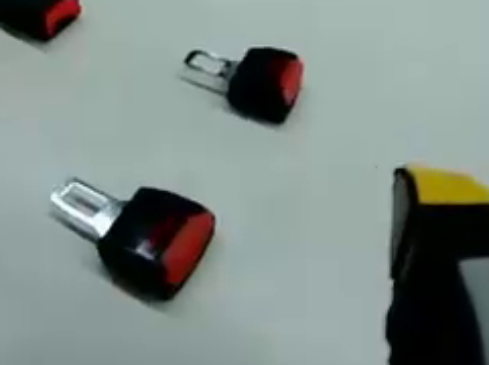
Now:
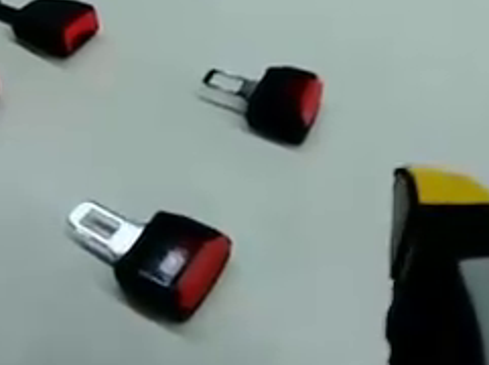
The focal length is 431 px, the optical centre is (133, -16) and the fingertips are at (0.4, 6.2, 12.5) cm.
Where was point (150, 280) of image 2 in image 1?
[136, 256]
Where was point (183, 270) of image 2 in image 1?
[168, 246]
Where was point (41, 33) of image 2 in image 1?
[23, 17]
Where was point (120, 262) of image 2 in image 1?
[104, 240]
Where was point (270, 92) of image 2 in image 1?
[251, 72]
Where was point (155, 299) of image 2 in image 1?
[140, 276]
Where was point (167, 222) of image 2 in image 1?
[150, 197]
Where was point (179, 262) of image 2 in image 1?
[164, 238]
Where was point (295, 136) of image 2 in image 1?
[277, 116]
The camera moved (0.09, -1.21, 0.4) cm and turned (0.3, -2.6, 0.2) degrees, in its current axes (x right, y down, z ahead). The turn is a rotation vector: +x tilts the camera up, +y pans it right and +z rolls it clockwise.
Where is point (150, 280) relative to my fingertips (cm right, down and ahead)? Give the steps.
Match in image 1: (136, 256)
Lens distortion: too large to triangulate
Depth by eye: about 16.8 cm
Right of the camera: about 0.8 cm
Down from the camera: about 13.9 cm
Offset = (right, down, depth) - fingertips = (0.8, 13.9, 16.8) - (0.4, 6.2, 12.5) = (0.4, 7.7, 4.3) cm
Between the fingers? no
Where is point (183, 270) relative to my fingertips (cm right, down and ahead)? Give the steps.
Match in image 1: (168, 246)
Lens distortion: too large to triangulate
Depth by eye: about 16.9 cm
Right of the camera: about 2.4 cm
Down from the camera: about 13.4 cm
Offset = (right, down, depth) - fingertips = (2.4, 13.4, 16.9) - (0.4, 6.2, 12.5) = (2.0, 7.2, 4.4) cm
Between the fingers? no
